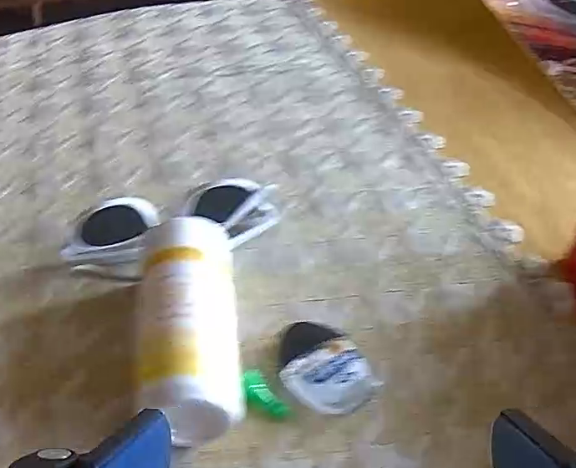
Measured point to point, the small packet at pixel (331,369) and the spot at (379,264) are 9.5 centimeters apart.
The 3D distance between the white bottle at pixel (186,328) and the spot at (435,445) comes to 12.7 centimeters.
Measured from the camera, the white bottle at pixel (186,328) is 26.2 centimeters away.
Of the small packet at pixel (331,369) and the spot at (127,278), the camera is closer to the small packet at pixel (331,369).
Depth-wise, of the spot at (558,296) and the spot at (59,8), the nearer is the spot at (558,296).
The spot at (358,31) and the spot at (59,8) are 124.5 centimeters apart.
